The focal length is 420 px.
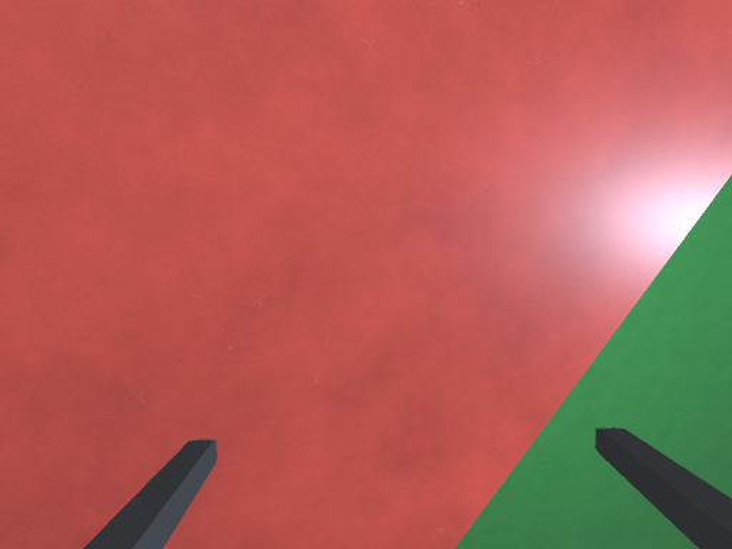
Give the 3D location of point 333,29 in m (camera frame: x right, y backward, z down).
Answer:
(-0.013, -0.172, -0.101)

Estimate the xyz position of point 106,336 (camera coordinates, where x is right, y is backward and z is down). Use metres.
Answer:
(-0.112, -0.179, 0.027)

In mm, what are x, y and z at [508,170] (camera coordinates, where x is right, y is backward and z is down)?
(69, -203, -51)

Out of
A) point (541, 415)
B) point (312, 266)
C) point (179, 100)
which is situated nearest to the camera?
point (179, 100)

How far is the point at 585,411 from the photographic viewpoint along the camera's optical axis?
47.45 inches

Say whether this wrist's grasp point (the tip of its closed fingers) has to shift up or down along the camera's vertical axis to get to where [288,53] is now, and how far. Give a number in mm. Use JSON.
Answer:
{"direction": "up", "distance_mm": 133}

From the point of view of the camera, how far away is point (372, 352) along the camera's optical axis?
20.9 cm

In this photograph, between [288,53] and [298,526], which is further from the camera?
[298,526]

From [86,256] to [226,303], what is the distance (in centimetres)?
5.8

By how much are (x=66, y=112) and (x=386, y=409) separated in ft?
0.629

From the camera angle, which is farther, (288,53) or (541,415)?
(541,415)

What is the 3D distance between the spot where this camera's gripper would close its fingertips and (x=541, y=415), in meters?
0.169

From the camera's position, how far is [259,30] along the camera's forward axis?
0.544ft

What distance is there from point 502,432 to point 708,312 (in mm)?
1353

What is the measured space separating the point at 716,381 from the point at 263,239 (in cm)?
162.9

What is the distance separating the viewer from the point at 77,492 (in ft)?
0.630

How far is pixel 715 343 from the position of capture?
4.131 feet

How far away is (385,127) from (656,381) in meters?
1.413

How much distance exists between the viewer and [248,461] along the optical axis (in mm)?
208

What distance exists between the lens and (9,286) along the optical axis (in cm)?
16.7

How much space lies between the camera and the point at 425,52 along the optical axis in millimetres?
182

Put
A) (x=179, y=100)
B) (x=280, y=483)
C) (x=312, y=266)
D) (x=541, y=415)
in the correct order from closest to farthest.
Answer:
(x=179, y=100) → (x=312, y=266) → (x=280, y=483) → (x=541, y=415)

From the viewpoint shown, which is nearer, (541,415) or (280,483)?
(280,483)

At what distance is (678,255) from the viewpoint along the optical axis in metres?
1.151

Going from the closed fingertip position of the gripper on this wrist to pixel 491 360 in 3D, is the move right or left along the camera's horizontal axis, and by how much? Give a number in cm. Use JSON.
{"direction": "right", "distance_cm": 5.8}

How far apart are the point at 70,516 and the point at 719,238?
1.510m

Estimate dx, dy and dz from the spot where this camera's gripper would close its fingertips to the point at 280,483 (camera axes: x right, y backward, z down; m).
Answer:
(-0.054, -0.108, 0.065)
